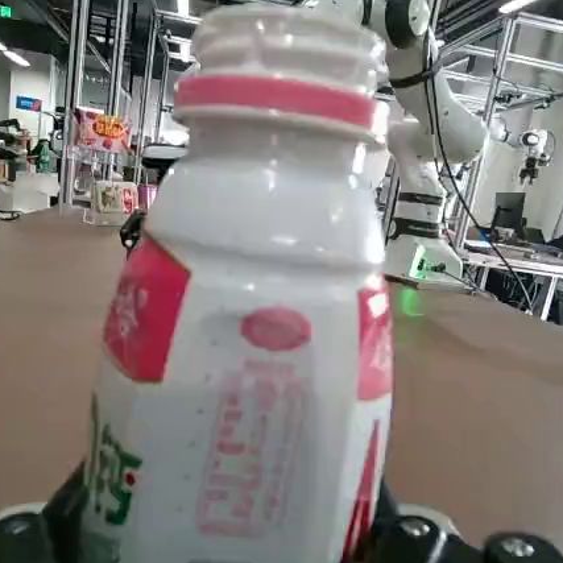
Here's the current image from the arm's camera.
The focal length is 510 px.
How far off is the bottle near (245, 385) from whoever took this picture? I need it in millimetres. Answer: 85 mm
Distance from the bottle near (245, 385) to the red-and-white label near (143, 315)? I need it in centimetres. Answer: 2.1 cm
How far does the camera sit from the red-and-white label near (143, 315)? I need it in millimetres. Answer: 88 mm
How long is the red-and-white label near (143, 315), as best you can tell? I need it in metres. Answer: 0.023 m
